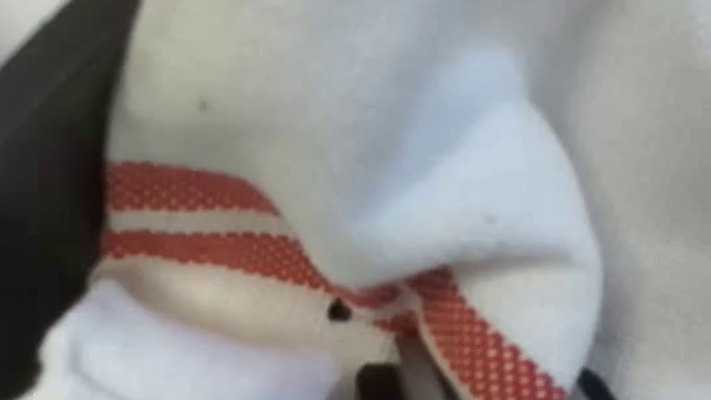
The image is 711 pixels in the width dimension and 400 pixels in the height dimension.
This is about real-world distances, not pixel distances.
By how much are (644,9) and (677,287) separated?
46 mm

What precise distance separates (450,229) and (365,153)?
1.7 centimetres

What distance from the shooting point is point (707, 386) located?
16.6 cm

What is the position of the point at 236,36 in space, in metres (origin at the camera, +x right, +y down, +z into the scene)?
(-0.017, -0.022, 0.136)

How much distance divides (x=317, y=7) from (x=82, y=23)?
0.121 feet

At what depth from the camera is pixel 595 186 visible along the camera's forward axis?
0.16 m

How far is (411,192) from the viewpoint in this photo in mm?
147

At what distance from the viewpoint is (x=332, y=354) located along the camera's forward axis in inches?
6.63

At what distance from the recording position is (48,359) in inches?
6.55

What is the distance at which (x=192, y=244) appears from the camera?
16.4 centimetres

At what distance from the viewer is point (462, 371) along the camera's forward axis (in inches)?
5.87

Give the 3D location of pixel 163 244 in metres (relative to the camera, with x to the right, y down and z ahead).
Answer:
(-0.033, 0.008, 0.165)

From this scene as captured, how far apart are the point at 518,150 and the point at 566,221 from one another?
0.043 ft

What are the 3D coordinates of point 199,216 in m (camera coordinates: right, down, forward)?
(-0.026, 0.003, 0.161)

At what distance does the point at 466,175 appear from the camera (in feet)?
0.48

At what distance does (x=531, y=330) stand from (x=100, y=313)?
7.4 cm

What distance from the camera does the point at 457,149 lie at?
148mm

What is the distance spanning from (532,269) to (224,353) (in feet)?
0.18
